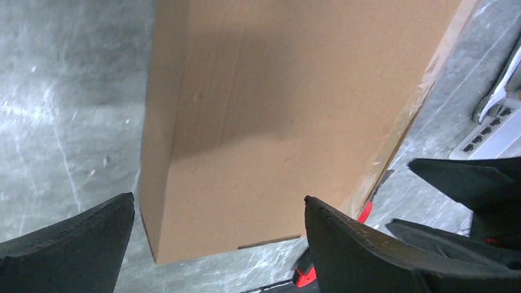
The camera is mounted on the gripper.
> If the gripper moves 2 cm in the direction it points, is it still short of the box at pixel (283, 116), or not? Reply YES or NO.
YES
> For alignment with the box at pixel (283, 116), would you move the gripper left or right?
right
